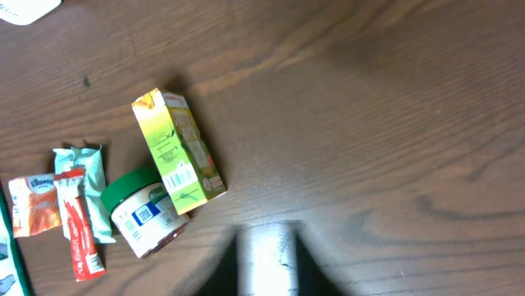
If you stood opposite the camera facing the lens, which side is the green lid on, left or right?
Right
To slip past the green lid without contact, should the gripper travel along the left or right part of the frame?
Right
